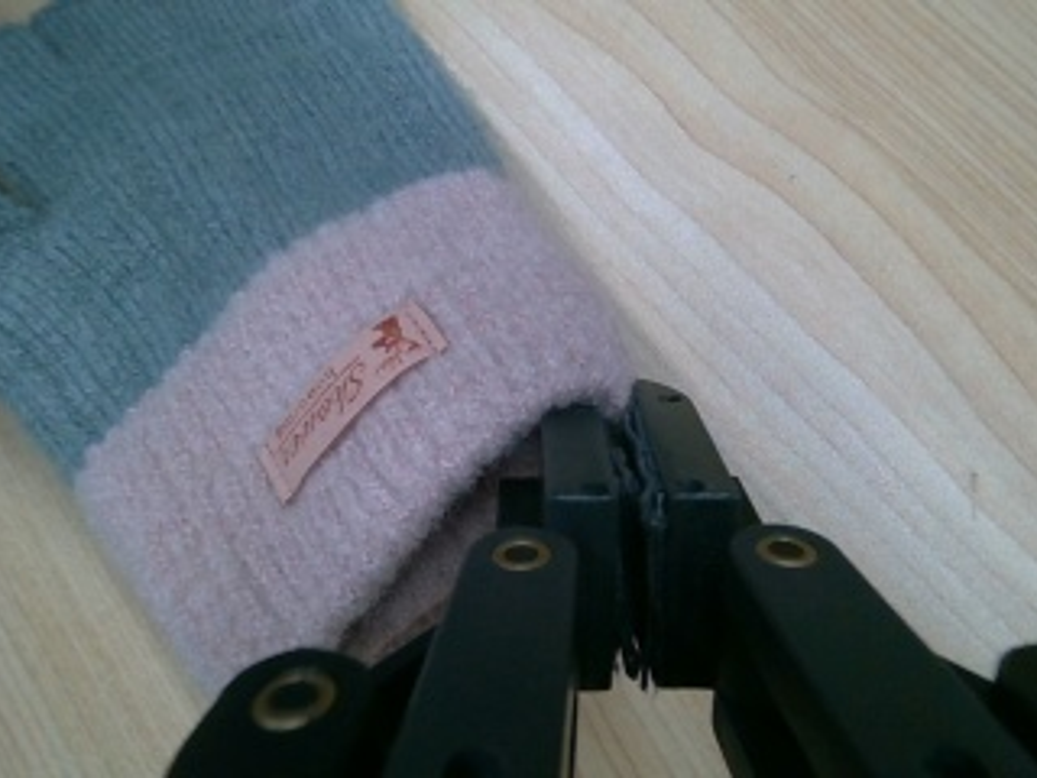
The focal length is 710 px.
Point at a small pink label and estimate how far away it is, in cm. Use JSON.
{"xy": [351, 397], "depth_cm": 11.5}
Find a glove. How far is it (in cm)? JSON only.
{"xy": [218, 277], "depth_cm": 14.1}
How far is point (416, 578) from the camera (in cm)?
11.6
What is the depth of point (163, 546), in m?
0.119
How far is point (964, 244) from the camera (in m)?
0.158
